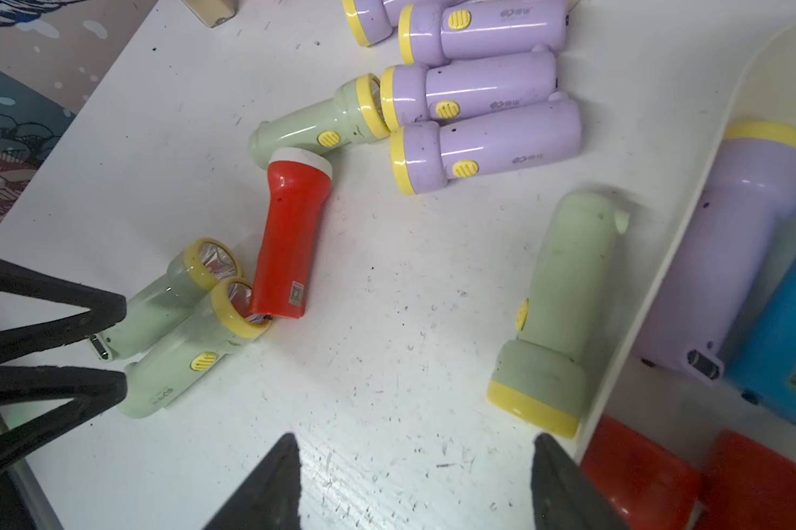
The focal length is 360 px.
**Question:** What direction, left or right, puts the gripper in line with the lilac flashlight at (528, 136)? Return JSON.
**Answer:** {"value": "right"}

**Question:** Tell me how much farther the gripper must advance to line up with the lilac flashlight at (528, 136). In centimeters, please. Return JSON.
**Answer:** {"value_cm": 16.8}

